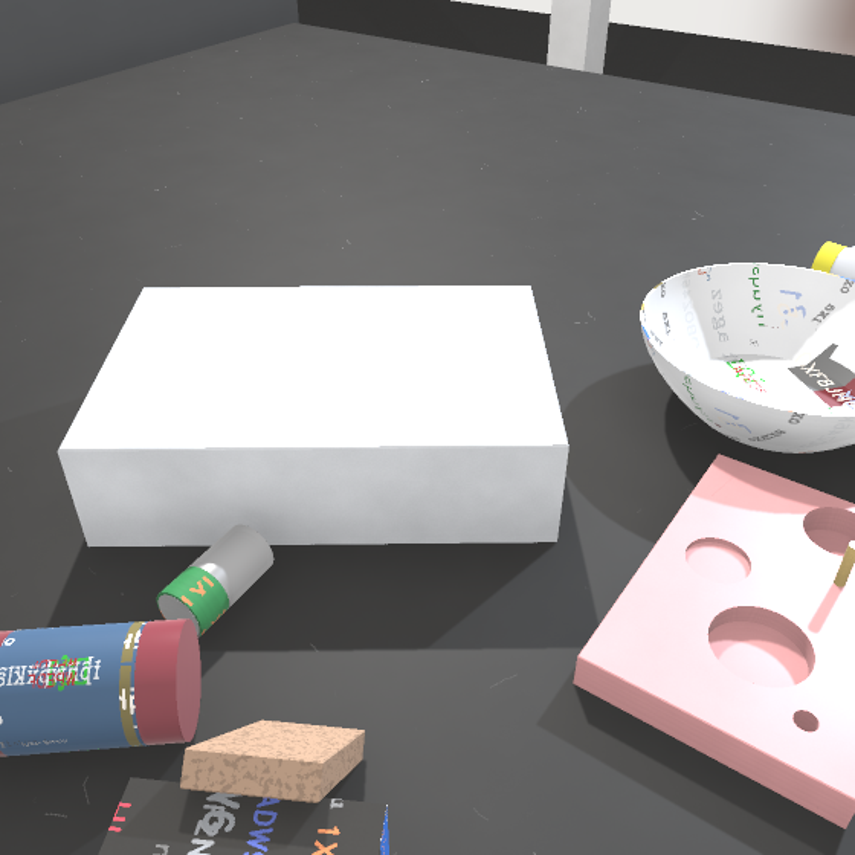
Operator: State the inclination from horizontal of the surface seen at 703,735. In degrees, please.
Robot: 90 deg
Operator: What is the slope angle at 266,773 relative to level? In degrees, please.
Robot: 40 deg
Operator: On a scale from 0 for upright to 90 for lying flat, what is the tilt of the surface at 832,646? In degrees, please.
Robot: 90 deg
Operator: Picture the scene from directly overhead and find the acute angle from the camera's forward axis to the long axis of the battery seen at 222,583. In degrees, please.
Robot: 30 deg
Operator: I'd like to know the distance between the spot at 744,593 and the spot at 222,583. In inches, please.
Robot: 9.1 inches
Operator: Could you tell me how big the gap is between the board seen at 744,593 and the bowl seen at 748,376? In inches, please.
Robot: 0.7 inches
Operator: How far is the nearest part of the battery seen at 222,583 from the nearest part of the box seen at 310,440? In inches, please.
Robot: 0.3 inches
